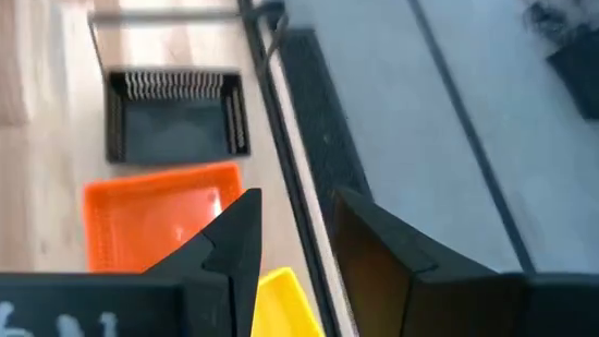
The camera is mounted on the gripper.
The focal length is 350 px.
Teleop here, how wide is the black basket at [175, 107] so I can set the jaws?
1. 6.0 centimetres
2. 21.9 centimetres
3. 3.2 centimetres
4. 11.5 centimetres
4
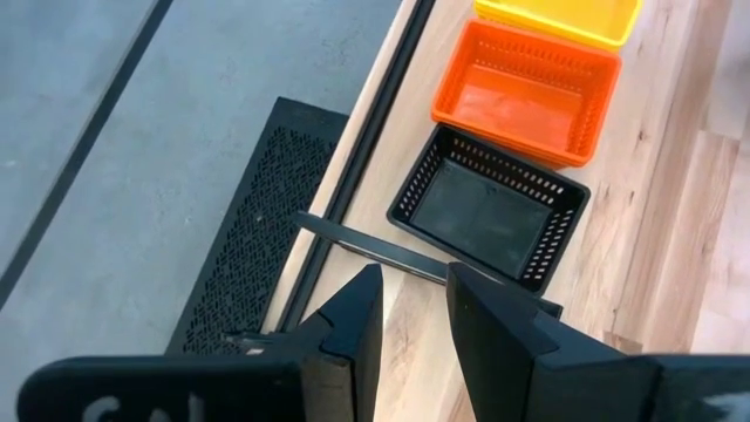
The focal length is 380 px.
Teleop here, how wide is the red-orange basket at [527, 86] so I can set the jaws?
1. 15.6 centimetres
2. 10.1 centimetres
1
